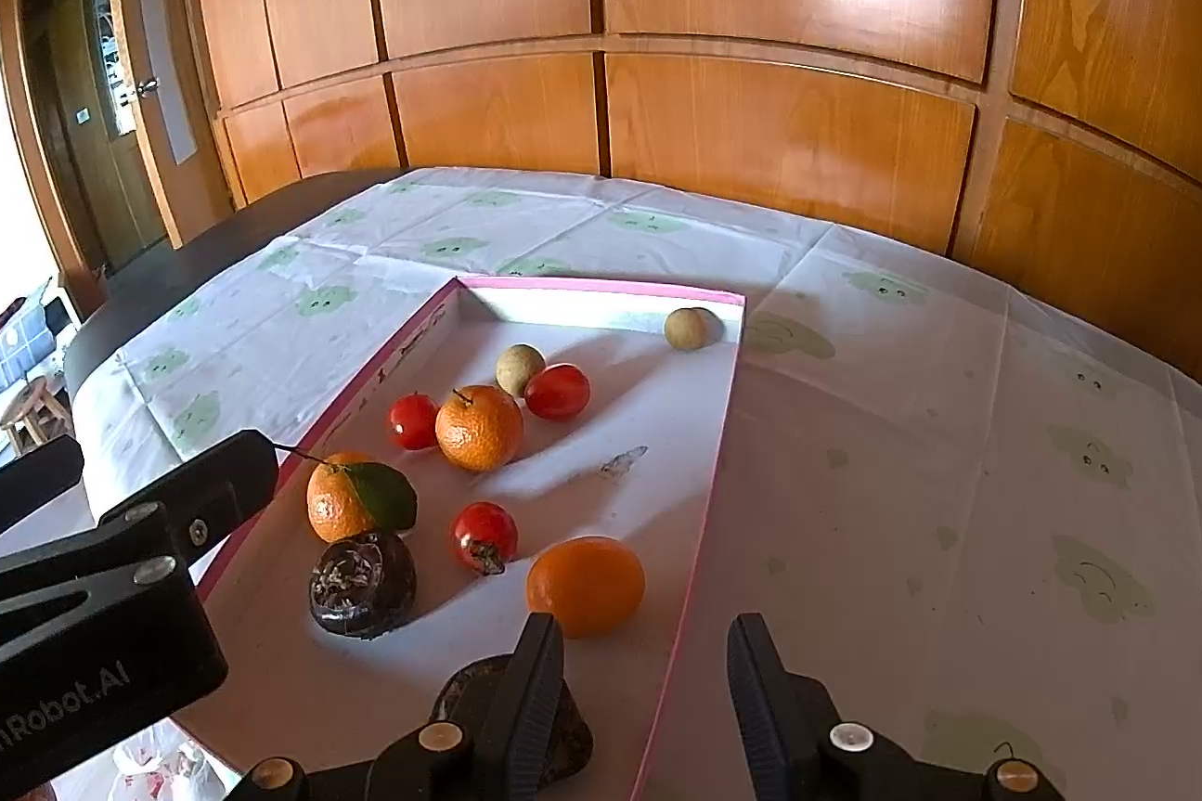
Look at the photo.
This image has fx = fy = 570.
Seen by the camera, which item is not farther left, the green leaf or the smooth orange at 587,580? The smooth orange
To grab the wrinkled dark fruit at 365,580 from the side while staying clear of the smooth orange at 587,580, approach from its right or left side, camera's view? Left
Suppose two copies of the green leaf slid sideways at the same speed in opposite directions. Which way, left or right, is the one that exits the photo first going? Left
